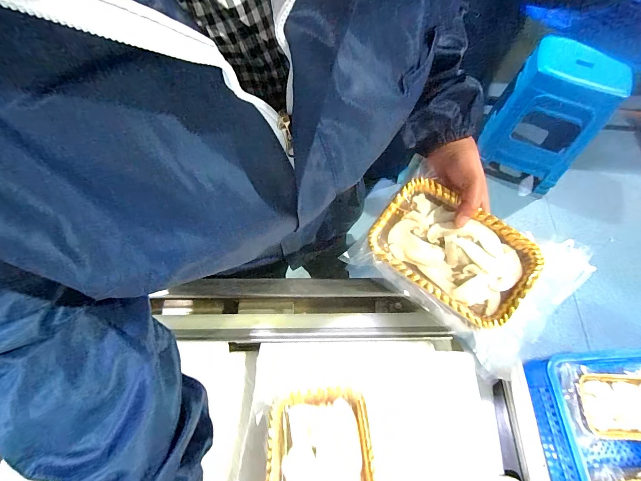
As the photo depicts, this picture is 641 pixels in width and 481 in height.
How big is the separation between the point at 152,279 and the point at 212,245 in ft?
0.139

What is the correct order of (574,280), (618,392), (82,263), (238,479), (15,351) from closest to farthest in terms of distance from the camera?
1. (82,263)
2. (15,351)
3. (574,280)
4. (238,479)
5. (618,392)

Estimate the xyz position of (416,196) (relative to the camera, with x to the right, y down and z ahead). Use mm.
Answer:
(129, -57, 423)

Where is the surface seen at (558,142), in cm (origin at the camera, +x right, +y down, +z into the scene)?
(109.3, -44.7, 141.4)

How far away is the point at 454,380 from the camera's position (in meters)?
0.463

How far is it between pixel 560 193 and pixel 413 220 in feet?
5.623

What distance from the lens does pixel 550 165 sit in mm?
1470

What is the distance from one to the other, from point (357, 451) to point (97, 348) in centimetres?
29.4

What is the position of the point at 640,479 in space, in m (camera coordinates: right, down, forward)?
(0.629, 0.470, 0.581)

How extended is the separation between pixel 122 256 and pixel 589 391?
876 mm

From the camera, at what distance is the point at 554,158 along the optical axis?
145.1 cm

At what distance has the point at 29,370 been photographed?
225 millimetres

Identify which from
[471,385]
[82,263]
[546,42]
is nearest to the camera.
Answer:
[82,263]

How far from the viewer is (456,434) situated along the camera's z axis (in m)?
0.453

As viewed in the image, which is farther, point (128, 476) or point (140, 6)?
point (128, 476)

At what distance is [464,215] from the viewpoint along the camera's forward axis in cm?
37.6

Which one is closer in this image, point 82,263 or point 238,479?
point 82,263

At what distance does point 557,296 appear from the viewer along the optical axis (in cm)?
34.8

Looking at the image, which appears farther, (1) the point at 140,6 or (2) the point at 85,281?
(2) the point at 85,281

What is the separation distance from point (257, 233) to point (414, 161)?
29.1 centimetres

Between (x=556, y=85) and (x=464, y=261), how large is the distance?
126.3 cm

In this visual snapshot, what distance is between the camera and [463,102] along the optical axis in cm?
38.4

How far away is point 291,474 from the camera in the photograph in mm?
366
